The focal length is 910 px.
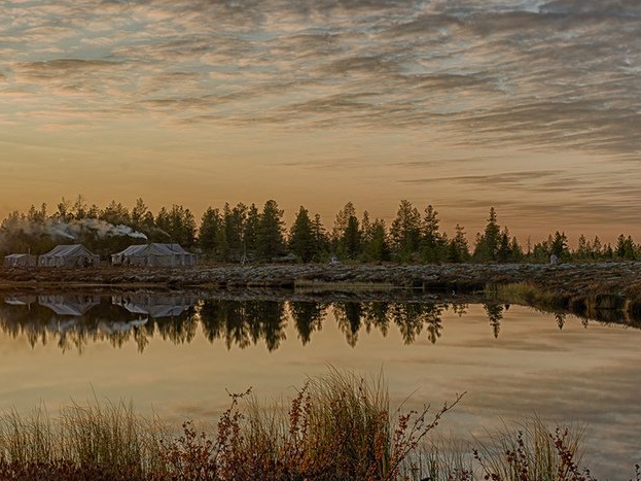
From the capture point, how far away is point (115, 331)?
2049 inches

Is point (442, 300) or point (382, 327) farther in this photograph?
point (442, 300)

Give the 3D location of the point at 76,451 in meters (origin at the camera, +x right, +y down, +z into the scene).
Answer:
(-4.83, 4.17, 17.86)

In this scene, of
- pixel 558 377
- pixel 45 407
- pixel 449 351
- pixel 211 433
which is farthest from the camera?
pixel 449 351

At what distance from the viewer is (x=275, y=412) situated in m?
21.6

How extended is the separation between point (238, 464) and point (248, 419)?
388 cm

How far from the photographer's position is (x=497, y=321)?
57224mm

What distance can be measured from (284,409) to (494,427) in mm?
4959

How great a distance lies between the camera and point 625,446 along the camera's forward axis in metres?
21.6

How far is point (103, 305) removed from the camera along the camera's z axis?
247ft

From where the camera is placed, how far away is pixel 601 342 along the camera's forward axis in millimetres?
45559

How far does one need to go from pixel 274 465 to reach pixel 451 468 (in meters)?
3.38

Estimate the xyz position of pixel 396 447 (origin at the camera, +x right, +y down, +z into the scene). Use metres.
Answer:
(1.31, 3.75, 17.50)

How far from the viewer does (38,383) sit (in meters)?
31.6

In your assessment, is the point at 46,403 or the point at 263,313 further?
the point at 263,313

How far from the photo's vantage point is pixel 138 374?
3401 cm

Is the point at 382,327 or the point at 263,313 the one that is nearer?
the point at 382,327

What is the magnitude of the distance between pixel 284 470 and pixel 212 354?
988 inches

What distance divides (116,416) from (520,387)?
15.9 metres

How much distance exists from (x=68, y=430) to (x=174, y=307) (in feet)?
173

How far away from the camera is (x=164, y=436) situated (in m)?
19.6

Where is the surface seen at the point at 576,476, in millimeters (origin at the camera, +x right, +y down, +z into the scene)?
(3552, 3310, 14053)

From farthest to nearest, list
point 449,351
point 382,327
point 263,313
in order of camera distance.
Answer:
point 263,313 > point 382,327 > point 449,351
